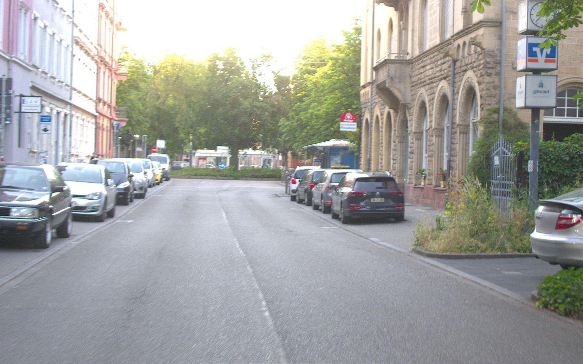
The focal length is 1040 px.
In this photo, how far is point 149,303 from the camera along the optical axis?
36.2ft

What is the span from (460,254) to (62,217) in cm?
687

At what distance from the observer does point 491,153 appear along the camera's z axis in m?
28.2

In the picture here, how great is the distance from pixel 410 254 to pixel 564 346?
9943mm

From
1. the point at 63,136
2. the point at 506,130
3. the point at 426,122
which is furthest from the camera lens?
the point at 63,136

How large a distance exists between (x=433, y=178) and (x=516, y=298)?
79.6 feet

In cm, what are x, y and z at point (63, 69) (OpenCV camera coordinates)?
(-1086, -522, 5011)

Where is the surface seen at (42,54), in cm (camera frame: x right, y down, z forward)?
(-1034, -514, 4355)

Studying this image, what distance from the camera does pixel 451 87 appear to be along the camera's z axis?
33674mm

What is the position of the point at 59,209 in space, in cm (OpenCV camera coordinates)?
(-394, 53, 1779)

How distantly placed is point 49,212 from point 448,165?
785 inches

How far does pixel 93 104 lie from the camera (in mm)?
60689

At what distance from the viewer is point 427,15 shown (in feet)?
124

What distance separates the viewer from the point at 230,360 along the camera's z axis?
814cm

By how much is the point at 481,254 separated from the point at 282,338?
939cm

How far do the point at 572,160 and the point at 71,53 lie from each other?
33151 mm

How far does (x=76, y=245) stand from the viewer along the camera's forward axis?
18.2 meters

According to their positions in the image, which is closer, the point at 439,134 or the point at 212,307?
the point at 212,307

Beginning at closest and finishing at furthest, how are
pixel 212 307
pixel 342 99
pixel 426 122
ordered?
pixel 212 307 < pixel 426 122 < pixel 342 99

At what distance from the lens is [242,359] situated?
810 cm

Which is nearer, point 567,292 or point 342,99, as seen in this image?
point 567,292

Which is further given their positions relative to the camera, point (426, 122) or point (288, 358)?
point (426, 122)

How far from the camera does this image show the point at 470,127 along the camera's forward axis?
103 ft
